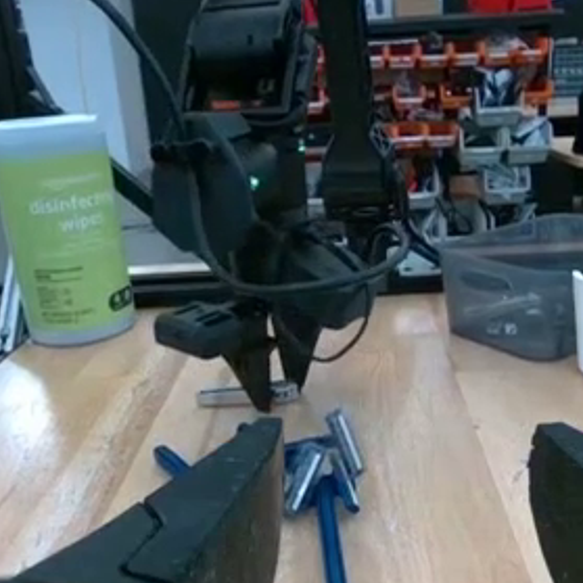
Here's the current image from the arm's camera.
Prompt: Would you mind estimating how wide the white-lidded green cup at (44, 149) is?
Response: 10.1 cm

